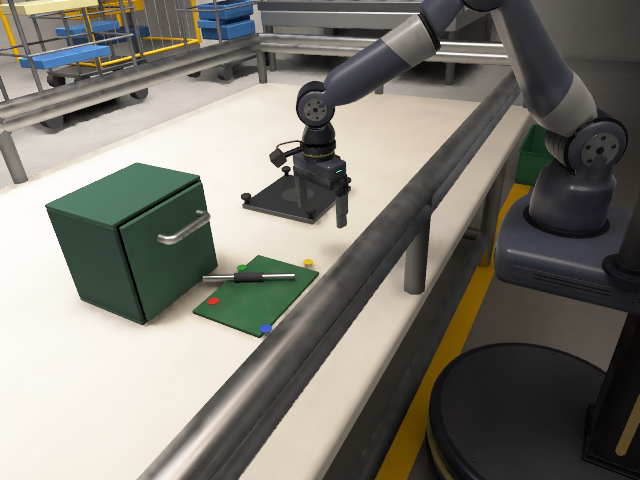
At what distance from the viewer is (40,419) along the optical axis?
0.74 meters

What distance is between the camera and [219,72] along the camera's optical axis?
5.70m

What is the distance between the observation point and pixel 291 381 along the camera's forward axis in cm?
52.0

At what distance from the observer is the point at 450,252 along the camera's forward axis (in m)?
1.12

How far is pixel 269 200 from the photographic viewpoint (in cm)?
131.3

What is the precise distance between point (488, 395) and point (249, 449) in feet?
3.49

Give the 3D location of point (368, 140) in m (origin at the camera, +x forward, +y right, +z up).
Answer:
(1.720, 0.172, 0.354)

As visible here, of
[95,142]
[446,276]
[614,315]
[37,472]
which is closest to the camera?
[37,472]

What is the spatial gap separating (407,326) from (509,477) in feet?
1.77

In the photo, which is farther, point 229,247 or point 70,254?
point 229,247

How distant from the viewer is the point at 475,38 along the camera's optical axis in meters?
6.53

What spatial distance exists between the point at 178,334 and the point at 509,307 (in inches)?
62.39

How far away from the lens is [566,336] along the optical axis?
6.207 feet

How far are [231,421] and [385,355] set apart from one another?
0.44 m

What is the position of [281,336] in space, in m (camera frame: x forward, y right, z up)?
(0.512, -0.041, -0.102)

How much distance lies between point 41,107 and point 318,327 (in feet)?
4.68

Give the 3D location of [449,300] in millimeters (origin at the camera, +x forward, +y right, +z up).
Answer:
(1816, 486, -227)

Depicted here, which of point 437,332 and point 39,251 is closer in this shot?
point 39,251

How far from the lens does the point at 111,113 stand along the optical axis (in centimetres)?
490.9

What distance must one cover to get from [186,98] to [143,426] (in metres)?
5.06

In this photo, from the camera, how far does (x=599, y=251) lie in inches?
35.33

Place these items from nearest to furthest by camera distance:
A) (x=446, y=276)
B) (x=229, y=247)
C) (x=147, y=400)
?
(x=147, y=400), (x=229, y=247), (x=446, y=276)

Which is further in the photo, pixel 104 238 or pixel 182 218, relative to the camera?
pixel 182 218
